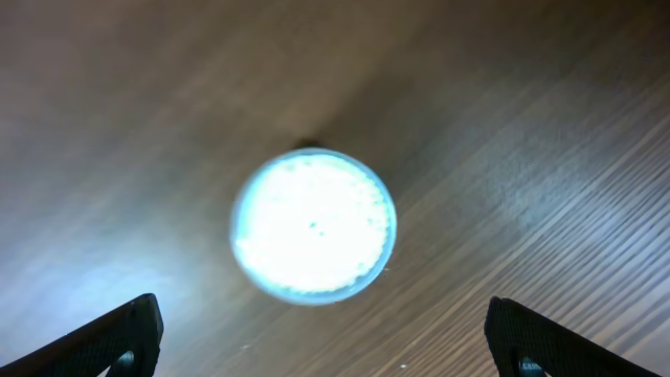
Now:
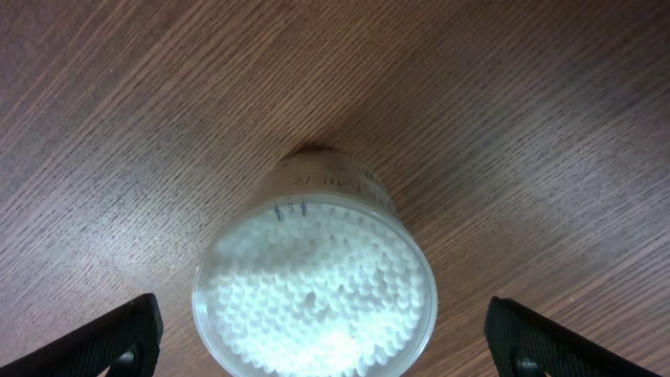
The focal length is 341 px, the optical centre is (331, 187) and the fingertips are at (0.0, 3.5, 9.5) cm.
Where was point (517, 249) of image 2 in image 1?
[466, 216]
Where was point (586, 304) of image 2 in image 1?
[526, 259]
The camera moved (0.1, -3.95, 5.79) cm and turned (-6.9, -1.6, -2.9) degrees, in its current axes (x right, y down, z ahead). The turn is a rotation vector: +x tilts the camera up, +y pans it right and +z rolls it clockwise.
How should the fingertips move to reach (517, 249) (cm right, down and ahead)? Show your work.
Same point in image 1: (466, 216)
Lens distortion: small
Without the rotation = (466, 216) rotated by (6.9, 1.6, 2.9) degrees = (476, 182)
Parallax in y = 182 - 249 = -67 px
Pixels from centre = 182 - 187 = -5 px
Depth = (focal length * move down - pixels from centre * move ahead) / parallax = (341 * (-3.95) - (-5) * 5.79) / (-67) = (-1346.95 - (-28.95)) / (-67) = -1318 / (-67) = 19.7 cm
Right of the camera = (x - centre x) * depth / focal length = (517 - 331) * 19.7 / 341 = 10.7 cm
Down from the camera = (y - centre y) * depth / focal length = (249 - 187) * 19.7 / 341 = 3.6 cm
From the fingertips = (right, down, depth) - fingertips = (10.7, 3.6, 19.7) - (0.0, 3.5, 9.5) = (10.7, 0.1, 10.2) cm
Would the fingertips close on that exact spot? no
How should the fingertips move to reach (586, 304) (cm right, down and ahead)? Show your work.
Same point in image 1: (526, 259)
Lens distortion: small
Without the rotation = (526, 259) rotated by (6.9, 1.6, 2.9) degrees = (532, 228)
Parallax in y = 228 - 304 = -76 px
Pixels from centre = 228 - 187 = 41 px
Depth = (focal length * move down - pixels from centre * move ahead) / parallax = (341 * (-3.95) - 41 * 5.79) / (-76) = (-1346.95 - 237.39) / (-76) = -1584.34 / (-76) = 20.8 cm
Right of the camera: about 15.8 cm
Down from the camera: about 7.3 cm
From the fingertips = (right, down, depth) - fingertips = (15.8, 7.3, 20.8) - (0.0, 3.5, 9.5) = (15.8, 3.8, 11.3) cm
Would the fingertips close on that exact spot? no
